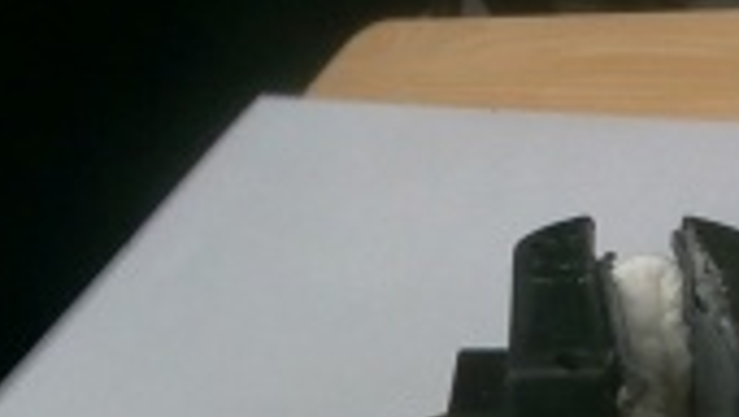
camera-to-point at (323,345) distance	41.7 cm
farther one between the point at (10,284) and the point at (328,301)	the point at (10,284)
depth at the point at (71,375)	51.5 cm
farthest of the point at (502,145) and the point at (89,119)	the point at (89,119)
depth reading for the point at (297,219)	49.9 cm
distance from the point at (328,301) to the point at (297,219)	7.5 cm
